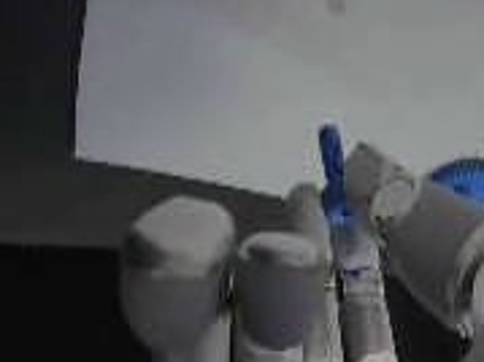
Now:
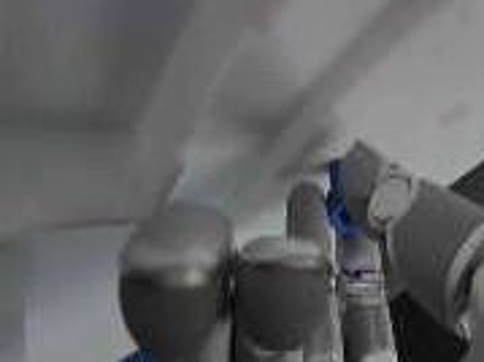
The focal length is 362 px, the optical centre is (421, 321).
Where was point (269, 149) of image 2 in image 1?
out of view
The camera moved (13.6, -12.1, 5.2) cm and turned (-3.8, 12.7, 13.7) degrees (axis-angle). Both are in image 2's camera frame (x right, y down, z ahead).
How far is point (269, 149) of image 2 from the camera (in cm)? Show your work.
Same point in image 1: out of view, so can't triangulate
Depth by eye: about 10.6 cm
